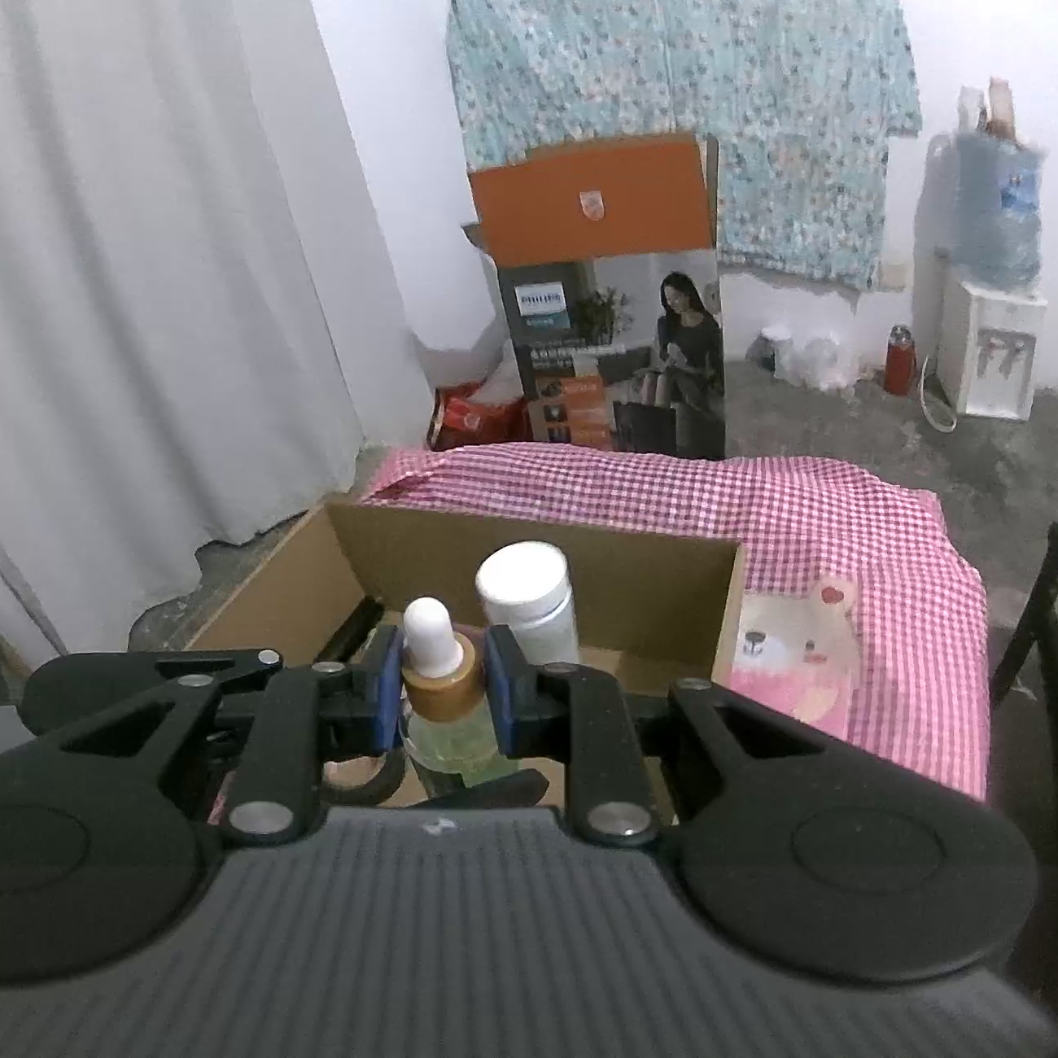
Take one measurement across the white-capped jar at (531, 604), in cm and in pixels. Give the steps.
Real size ≈ 5.5 cm
Edge pixels: (483, 611), (573, 599)
Size in pixels = √((573 - 483)² + (611 - 599)²) = 91 px
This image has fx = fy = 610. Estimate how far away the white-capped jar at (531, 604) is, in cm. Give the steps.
Depth = focal length × real size / size in pixels = 610 × 5.5 / 91 = 36.9 cm
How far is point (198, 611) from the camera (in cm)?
140.2
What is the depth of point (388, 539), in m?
0.467
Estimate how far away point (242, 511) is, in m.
1.551
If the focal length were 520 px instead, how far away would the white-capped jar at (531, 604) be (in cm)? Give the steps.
Depth = focal length × real size / size in pixels = 520 × 5.5 / 91 = 31.4 cm
